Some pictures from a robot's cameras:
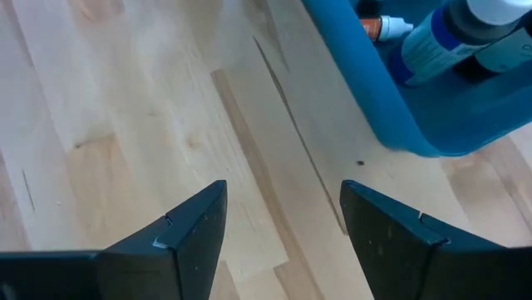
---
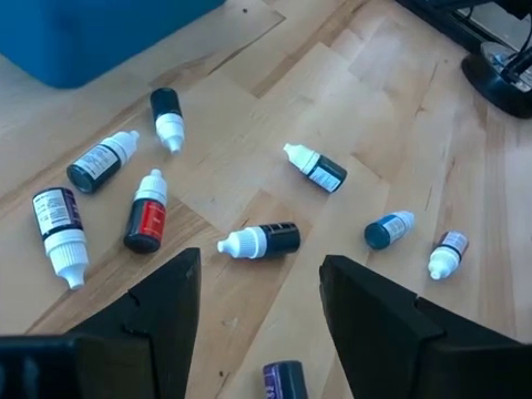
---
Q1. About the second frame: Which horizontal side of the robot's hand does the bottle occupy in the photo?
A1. Left

